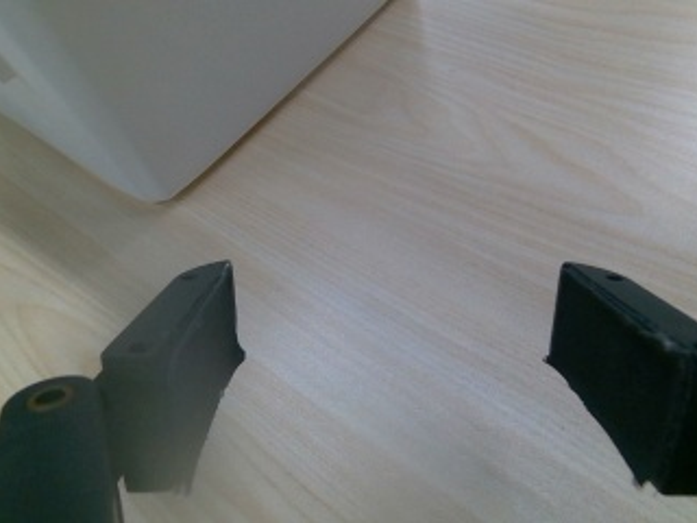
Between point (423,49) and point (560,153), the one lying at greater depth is point (423,49).
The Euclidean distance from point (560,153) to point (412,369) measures twelve centimetres.
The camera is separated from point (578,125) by twenty-one centimetres.
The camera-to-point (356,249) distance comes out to nineteen centimetres.
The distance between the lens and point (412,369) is sixteen centimetres.
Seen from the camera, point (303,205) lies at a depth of twenty centimetres.
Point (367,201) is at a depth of twenty centimetres.
